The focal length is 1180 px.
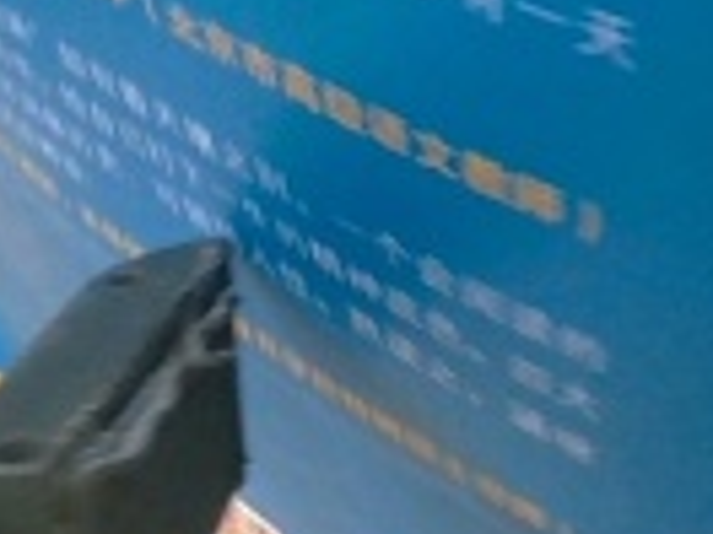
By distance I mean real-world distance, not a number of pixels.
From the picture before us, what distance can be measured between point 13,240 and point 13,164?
2.3 cm

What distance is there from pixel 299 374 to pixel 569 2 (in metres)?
0.05

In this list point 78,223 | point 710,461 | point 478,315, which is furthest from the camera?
point 78,223

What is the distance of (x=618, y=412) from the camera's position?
74 millimetres

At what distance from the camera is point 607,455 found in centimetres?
7.8

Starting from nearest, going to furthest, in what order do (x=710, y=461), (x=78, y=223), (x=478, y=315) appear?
(x=710, y=461) → (x=478, y=315) → (x=78, y=223)

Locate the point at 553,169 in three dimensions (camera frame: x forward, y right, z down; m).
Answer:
(0.077, 0.013, -0.006)

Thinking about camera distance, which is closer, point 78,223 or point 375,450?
point 375,450

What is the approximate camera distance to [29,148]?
145mm

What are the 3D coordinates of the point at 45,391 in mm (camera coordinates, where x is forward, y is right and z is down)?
(75, -19, 8)

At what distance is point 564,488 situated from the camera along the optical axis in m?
0.08

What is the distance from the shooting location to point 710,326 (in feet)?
0.25

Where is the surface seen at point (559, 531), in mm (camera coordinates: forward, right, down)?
(88, 15, 20)

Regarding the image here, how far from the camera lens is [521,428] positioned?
0.09 m

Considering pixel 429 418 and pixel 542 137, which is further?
pixel 429 418

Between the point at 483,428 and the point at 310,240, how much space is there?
0.02m

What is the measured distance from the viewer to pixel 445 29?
77 mm

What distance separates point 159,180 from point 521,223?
35mm

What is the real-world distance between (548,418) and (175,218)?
0.04m

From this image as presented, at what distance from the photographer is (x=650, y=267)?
76 mm

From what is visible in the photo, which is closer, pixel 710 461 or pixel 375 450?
pixel 710 461

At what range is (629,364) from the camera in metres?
0.07
